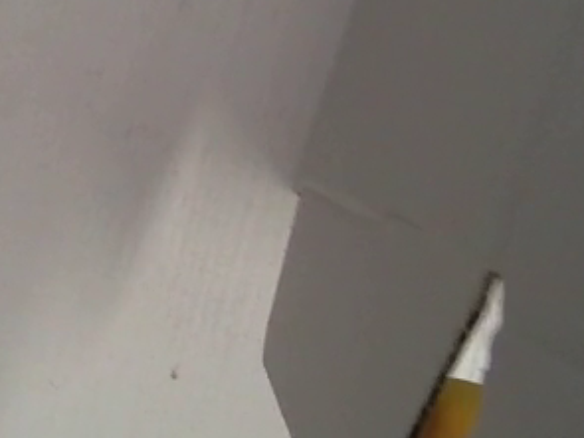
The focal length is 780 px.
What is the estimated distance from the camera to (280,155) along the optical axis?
21.4 cm

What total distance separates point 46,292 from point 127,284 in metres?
0.023

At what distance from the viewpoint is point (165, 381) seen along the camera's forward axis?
8.59 inches

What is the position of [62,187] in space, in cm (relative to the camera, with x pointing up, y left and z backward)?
(0.8, 6.2, -20.6)

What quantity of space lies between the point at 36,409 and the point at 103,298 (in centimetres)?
3.6

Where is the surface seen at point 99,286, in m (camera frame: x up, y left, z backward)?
(-0.019, 0.053, -0.212)

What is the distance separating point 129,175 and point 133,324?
4.1 cm

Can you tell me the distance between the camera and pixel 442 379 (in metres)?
0.093

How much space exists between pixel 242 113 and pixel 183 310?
5.6cm

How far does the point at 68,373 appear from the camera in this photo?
8.42 inches

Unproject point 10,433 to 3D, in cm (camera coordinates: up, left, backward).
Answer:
(-6.0, 7.8, -21.4)

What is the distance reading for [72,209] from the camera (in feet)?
0.680

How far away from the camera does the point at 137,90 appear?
0.205 metres

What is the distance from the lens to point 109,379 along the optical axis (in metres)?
0.216

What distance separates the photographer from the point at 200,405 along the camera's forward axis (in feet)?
0.724

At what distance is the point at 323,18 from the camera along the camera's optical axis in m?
0.210
